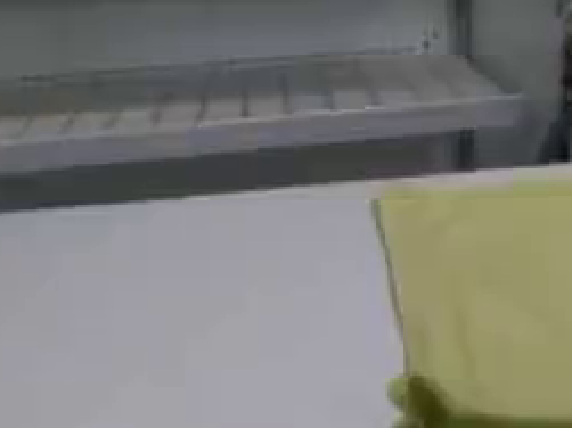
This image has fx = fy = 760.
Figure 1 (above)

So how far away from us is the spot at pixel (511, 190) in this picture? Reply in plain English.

The picture puts the spot at pixel (511, 190) at a depth of 483 mm.

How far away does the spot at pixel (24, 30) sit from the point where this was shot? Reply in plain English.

Measured from the camera, the spot at pixel (24, 30) is 1282 mm away.

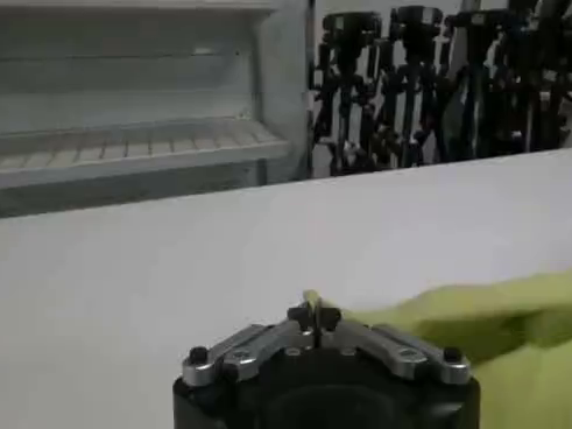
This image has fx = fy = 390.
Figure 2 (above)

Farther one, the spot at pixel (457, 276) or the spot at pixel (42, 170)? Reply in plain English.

Given the spot at pixel (457, 276) and the spot at pixel (42, 170), the farther one from the lens is the spot at pixel (42, 170).

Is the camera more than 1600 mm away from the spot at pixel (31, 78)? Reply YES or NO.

NO

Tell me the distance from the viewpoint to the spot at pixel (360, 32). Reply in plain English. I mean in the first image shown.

From the lens, the spot at pixel (360, 32) is about 1306 mm away.

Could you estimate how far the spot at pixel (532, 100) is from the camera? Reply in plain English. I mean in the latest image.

The spot at pixel (532, 100) sits 1419 mm from the camera.

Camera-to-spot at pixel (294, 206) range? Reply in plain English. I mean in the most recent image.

From the look of it, the spot at pixel (294, 206) is 508 mm from the camera.

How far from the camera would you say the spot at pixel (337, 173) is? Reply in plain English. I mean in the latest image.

Relative to the camera, the spot at pixel (337, 173) sits at a depth of 1197 mm.

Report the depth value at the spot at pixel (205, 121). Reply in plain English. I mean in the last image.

Measured from the camera, the spot at pixel (205, 121) is 1256 mm away.

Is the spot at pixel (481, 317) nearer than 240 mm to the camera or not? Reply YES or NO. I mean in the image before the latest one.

NO

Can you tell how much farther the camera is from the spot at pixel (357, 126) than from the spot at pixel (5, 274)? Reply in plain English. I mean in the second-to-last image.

The front-to-back separation from the spot at pixel (5, 274) back to the spot at pixel (357, 126) is 534 mm.

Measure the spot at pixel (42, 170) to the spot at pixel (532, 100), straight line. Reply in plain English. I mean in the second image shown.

The 3D distance between the spot at pixel (42, 170) and the spot at pixel (532, 100) comes to 1605 mm.

